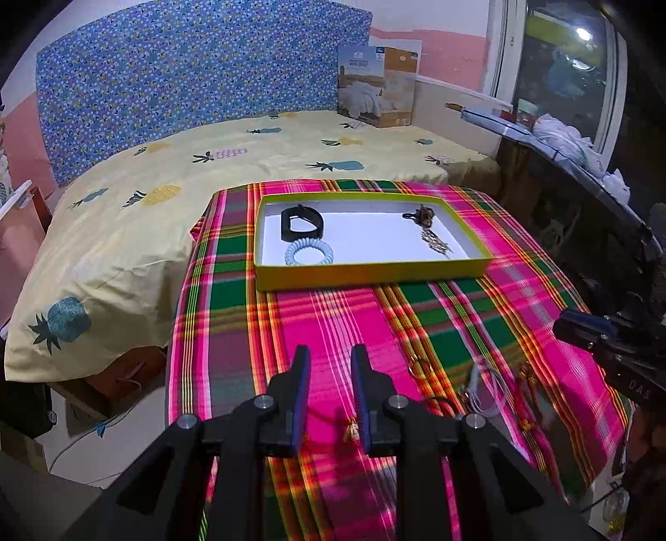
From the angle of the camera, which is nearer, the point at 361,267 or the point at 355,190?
the point at 361,267

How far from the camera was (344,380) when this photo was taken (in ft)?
0.636

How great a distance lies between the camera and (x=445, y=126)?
46.84 inches

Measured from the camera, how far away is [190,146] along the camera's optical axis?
840 mm

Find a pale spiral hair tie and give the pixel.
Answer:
(310,252)

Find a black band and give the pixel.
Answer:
(300,223)

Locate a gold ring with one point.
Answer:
(420, 366)

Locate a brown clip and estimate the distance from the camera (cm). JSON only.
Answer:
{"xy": [421, 217], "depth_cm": 34.9}

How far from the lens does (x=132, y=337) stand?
417 millimetres

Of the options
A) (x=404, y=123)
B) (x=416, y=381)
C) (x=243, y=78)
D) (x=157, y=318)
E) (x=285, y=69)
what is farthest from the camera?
(x=404, y=123)

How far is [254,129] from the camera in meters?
1.034

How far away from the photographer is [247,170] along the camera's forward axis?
0.645 meters

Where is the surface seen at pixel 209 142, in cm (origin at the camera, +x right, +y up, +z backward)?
(-50.7, 60.9, -87.4)

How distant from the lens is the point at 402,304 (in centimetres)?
25.3

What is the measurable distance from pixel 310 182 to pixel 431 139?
45.65 inches

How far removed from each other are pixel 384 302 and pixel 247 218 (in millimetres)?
222

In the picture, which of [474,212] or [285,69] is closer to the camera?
[474,212]

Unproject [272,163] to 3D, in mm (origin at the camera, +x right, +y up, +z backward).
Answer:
(-173, 369, -695)

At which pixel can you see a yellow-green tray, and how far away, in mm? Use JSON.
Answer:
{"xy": [370, 276], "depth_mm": 256}

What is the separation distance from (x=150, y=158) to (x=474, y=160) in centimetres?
142.2

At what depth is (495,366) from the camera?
20.6 cm

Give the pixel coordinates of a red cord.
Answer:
(527, 392)

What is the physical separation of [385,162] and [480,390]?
0.772 metres
